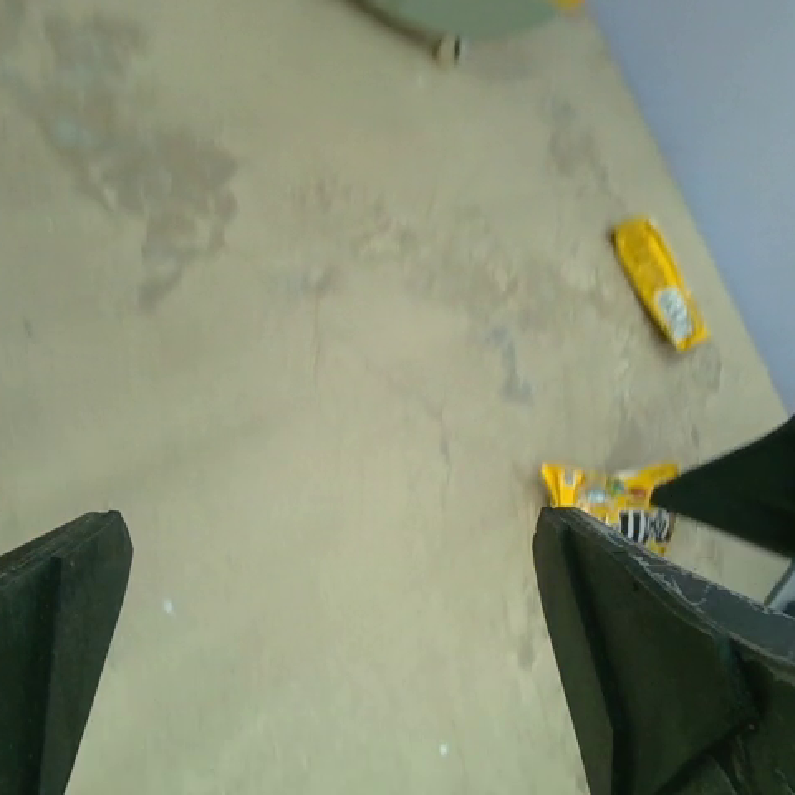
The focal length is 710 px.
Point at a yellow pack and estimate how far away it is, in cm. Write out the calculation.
Location: (645, 252)
Edge pixels: (626, 220), (692, 344)
Size in the image = √((692 - 626)² + (344 - 220)²) = 140 px
Actual size ≈ 11.8 cm
Depth = focal length × actual size / size in the image = 710 × 11.8 / 140 = 59.8 cm
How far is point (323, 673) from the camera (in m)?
0.34
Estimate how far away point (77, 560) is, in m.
0.12
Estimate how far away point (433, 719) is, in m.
0.37
